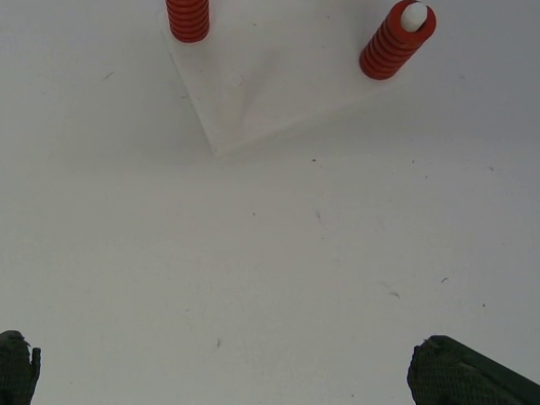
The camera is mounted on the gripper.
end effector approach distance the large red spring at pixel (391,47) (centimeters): 21
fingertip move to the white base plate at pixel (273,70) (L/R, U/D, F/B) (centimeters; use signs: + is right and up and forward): +4, +4, +25
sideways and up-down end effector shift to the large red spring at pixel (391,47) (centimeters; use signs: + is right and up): +11, +6
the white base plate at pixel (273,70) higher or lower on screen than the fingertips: higher
